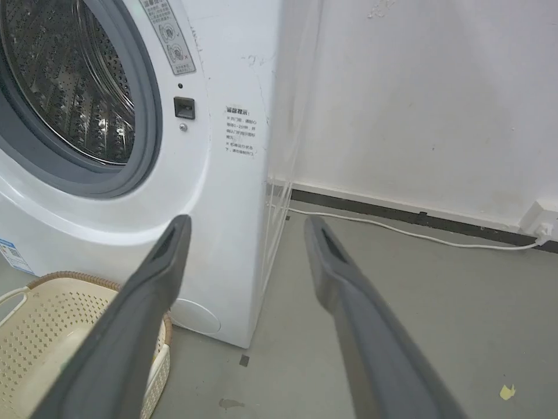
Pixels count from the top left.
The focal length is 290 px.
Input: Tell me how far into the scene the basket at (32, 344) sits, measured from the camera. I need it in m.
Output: approximately 0.468 m
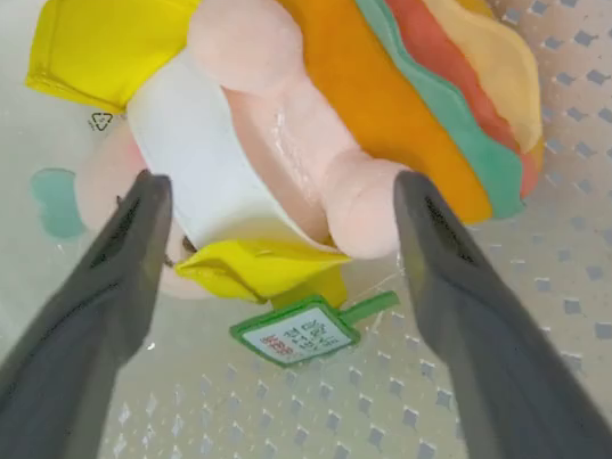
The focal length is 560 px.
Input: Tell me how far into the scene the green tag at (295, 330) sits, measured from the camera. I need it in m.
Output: approximately 0.213 m
